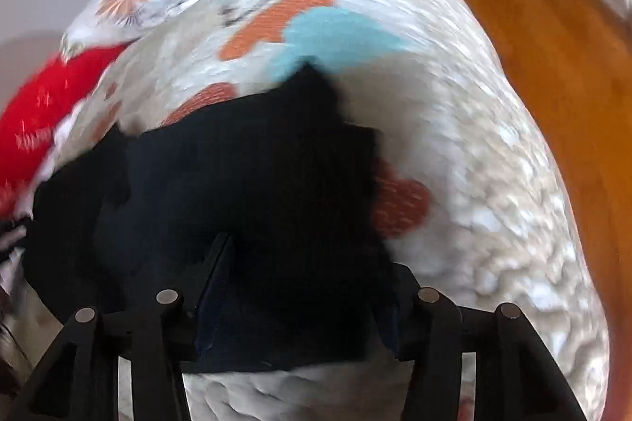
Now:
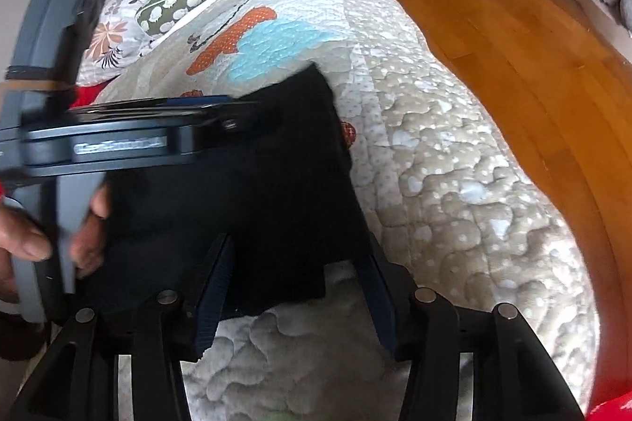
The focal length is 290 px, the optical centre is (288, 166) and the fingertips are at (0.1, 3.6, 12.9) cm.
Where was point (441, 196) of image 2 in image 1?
[513, 299]
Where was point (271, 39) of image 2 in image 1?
[329, 33]
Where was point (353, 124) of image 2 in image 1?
[431, 189]
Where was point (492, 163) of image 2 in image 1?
[562, 254]
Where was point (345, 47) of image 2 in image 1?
[423, 63]
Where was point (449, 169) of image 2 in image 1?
[525, 263]
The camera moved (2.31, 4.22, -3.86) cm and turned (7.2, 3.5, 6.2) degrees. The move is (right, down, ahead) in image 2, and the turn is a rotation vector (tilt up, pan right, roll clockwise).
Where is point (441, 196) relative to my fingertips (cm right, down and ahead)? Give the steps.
In image 1: (513, 299)
Lens distortion: too large to triangulate
Estimated depth ≈ 12.1 cm
Right of the camera ≈ 7.1 cm
Down from the camera ≈ 1.4 cm
Offset = (right, down, depth) - fingertips = (7.1, 1.4, 12.1) - (0.1, 3.6, 12.9) = (7.0, -2.2, -0.8) cm
Between the fingers? no
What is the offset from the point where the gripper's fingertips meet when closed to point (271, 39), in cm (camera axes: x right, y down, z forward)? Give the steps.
In image 1: (329, 33)
Lens distortion: small
With the camera's turn undone = (329, 33) rotated by (-7.2, -3.5, -6.2) degrees = (298, 73)
Parallax in y = 73 - 39 = 34 px
Pixels from centre = 73 - 166 = -93 px
Depth = (focal length * move down - pixels from centre * move ahead) / parallax = (290 * 4.22 - (-93) * (-3.86)) / 34 = (1223.8 - 358.98) / 34 = 864.82 / 34 = 25.4 cm
Right of the camera ≈ -1.6 cm
Down from the camera ≈ -11.9 cm
Offset = (right, down, depth) - fingertips = (-1.6, -11.9, 25.4) - (0.1, 3.6, 12.9) = (-1.7, -15.5, 12.5) cm
Between the fingers? no
